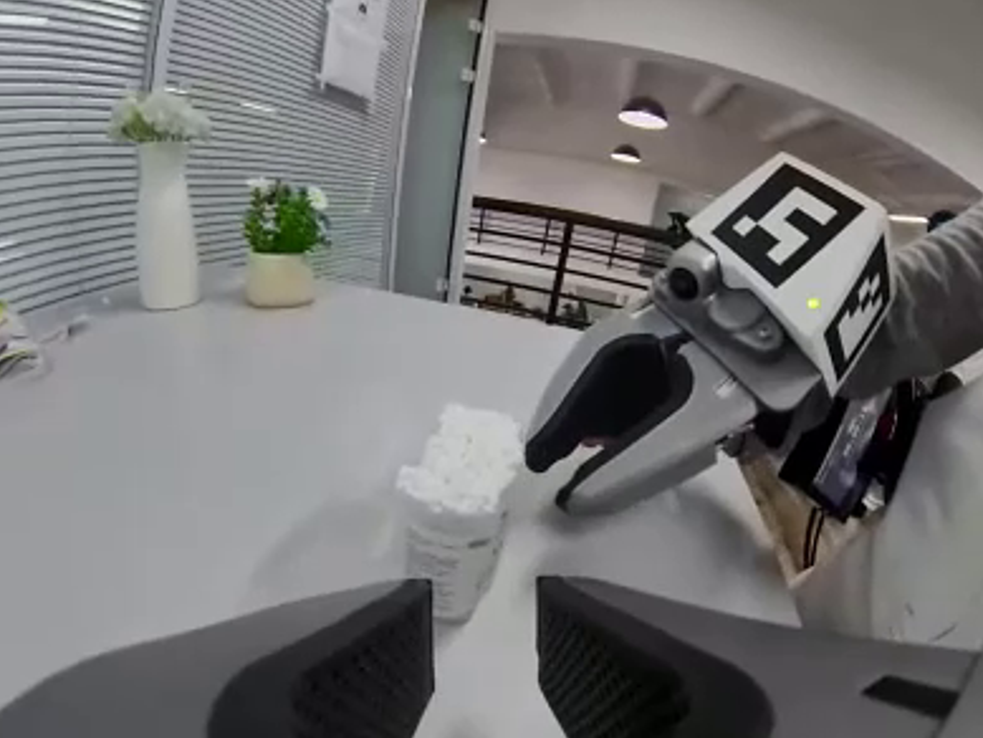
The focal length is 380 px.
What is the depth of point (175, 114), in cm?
34.6
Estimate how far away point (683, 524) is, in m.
0.227
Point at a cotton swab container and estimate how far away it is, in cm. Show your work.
Location: (451, 499)
Edges: (400, 498), (503, 524)
Size in pixels = sqrt((503 - 400)^2 + (524 - 498)^2) = 106 px
Actual size: about 3.8 cm
Depth = focal length * actual size / size in pixels = 380 * 3.8 / 106 = 13.6 cm
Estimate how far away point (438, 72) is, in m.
1.990
